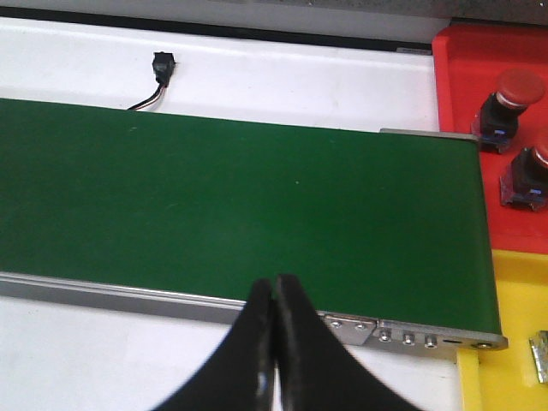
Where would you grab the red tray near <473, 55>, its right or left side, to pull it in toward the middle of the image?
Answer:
Left.
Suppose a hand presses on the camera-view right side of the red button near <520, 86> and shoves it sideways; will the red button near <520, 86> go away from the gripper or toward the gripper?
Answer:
Toward the gripper.
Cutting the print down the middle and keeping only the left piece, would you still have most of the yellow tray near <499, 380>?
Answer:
No.
